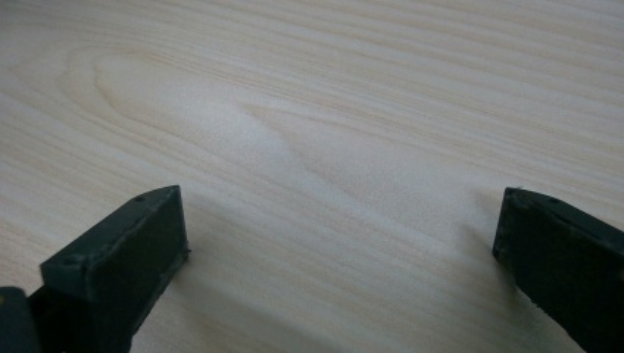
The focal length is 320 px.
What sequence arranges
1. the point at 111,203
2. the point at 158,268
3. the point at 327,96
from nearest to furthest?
the point at 158,268, the point at 111,203, the point at 327,96

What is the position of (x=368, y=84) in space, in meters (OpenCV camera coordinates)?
(0.023, -0.037, 0.128)

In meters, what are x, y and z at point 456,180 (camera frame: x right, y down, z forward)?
(0.049, 0.001, 0.108)

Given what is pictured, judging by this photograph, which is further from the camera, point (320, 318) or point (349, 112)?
point (349, 112)

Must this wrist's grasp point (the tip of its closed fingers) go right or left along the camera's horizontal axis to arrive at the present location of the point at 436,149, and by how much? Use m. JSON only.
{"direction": "right", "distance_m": 0.036}

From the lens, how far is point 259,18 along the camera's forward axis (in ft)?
0.48

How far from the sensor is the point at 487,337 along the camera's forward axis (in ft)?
0.28

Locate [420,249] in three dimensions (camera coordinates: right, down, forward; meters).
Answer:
(0.033, 0.022, 0.098)

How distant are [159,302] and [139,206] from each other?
36mm

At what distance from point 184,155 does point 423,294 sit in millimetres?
90

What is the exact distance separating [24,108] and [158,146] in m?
0.06

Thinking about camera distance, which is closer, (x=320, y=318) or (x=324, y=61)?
(x=320, y=318)

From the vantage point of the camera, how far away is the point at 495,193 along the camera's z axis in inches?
4.17

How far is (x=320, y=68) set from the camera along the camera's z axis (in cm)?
13.2

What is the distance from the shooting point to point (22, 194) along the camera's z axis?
4.19 inches

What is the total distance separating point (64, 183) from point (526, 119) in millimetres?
167

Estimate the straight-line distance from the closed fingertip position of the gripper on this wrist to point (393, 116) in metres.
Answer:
0.04

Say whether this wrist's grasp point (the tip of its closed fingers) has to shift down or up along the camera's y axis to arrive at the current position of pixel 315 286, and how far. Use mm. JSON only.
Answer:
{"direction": "down", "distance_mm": 25}

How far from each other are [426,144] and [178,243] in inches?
3.42

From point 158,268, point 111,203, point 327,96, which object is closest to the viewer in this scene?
point 158,268

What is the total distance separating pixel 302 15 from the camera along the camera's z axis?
14.7 centimetres

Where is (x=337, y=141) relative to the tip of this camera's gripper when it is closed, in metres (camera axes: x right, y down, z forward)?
(0.001, -0.019, 0.003)

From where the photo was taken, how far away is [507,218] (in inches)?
3.15

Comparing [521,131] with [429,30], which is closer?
[521,131]

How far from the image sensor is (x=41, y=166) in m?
0.11

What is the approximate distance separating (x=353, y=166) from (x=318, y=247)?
31 millimetres

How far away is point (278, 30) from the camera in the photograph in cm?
14.3
